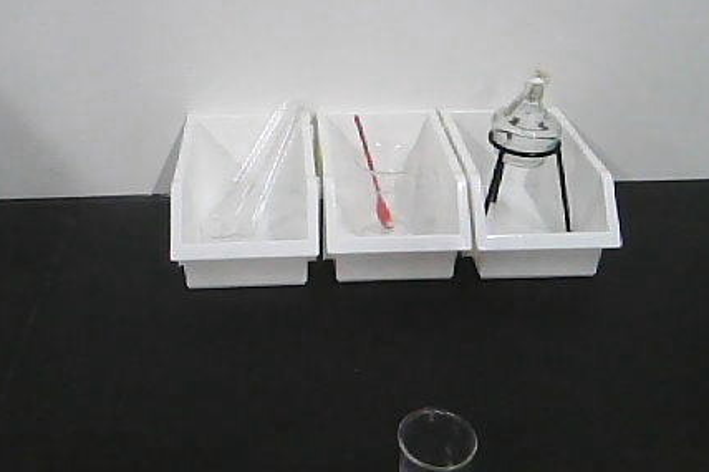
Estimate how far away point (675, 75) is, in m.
1.053
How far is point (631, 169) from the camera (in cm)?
110.4
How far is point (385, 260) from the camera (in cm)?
87.7
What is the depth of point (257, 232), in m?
0.975
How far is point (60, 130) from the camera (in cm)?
102.1
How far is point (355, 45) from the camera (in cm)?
100.5
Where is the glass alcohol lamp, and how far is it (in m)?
(527, 121), 0.917 m
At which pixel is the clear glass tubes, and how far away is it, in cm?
(252, 164), 103.4 cm
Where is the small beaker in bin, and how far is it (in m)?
(386, 191), 0.997 m
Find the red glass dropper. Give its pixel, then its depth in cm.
(383, 207), 98.4 cm
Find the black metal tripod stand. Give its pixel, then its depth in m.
(494, 186), 1.051 m
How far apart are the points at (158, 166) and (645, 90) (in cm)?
63.8
